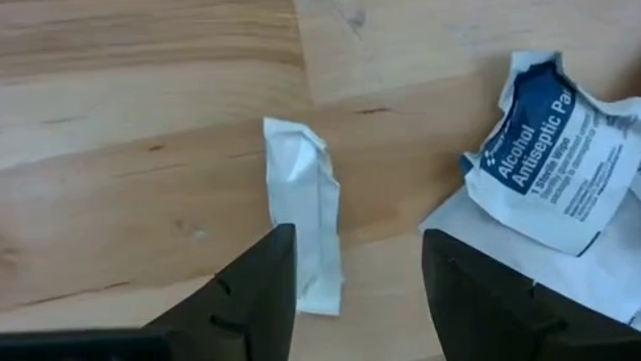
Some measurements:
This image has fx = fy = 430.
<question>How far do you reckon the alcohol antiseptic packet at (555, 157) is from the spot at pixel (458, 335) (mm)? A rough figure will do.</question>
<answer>60 mm</answer>
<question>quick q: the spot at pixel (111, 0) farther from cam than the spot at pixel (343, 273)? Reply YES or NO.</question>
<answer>NO</answer>
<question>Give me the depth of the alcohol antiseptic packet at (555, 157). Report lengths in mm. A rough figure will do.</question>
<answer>115 mm</answer>
